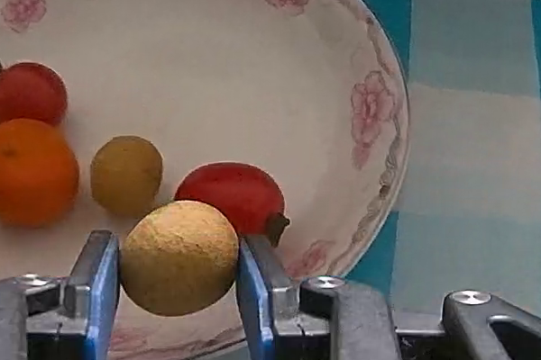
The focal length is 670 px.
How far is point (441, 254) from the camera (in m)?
0.21
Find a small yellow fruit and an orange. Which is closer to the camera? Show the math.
Small yellow fruit: at (178, 258), depth ≈ 13.4 cm
Orange: at (27, 166), depth ≈ 21.5 cm
Depths: 13.4 < 21.5
Answer: small yellow fruit
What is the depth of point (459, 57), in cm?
26.0
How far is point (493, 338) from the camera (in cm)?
7.5
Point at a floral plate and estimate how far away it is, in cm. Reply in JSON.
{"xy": [207, 43], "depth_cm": 26.9}
